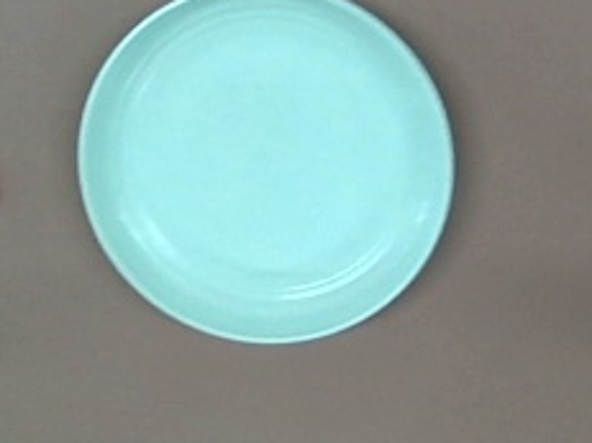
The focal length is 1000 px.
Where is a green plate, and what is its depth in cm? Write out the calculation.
Location: (267, 165)
Endpoints: (78, 162), (454, 162)
Size in the image = 454 - 78 = 376 px
Physical size ~ 20.1 cm
Depth = focal length * physical size / size in the image = 1000 * 20.1 / 376 = 53.5 cm
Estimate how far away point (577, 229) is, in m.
0.56
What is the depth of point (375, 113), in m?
0.54
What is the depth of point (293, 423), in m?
0.59
